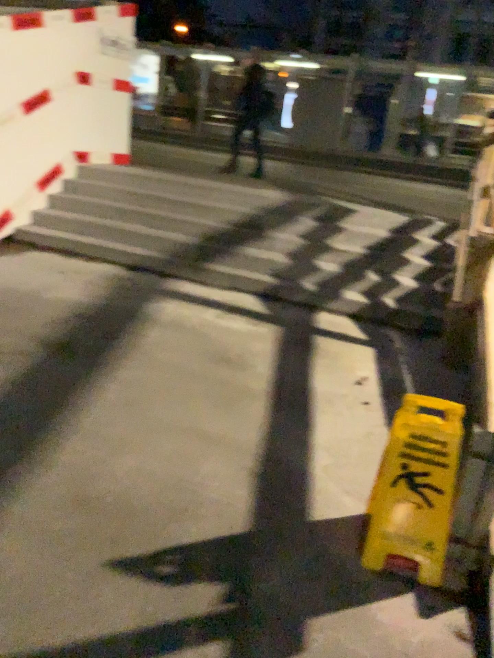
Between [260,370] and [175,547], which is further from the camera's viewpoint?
[260,370]

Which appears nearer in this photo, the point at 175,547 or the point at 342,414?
the point at 175,547

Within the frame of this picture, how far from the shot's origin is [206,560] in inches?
75.6

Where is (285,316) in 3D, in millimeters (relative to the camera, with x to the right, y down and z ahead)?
(352, -50, 4918)

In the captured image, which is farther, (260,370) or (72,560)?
(260,370)

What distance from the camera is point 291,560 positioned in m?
1.98

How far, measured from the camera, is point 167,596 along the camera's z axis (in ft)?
5.79

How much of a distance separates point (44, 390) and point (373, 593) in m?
1.94

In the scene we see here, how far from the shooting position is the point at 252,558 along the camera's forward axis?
1965 millimetres

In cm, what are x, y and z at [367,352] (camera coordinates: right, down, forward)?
(93, 23, 423)

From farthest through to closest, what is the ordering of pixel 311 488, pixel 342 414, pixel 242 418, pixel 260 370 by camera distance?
1. pixel 260 370
2. pixel 342 414
3. pixel 242 418
4. pixel 311 488

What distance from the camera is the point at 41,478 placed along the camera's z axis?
7.39ft

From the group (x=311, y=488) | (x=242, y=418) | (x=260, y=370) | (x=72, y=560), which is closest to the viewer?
(x=72, y=560)

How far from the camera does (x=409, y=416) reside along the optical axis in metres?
2.04

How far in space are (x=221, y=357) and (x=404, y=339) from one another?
170cm

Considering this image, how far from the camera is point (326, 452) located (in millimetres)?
2752

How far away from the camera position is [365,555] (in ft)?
6.51

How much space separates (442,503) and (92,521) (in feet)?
4.19

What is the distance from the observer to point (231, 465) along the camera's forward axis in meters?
2.53

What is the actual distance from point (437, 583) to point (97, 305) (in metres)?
3.33

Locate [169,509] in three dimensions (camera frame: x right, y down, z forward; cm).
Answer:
(-30, 73, 216)

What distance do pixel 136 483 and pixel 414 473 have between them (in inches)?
43.8

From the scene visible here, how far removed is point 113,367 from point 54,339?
23.2 inches
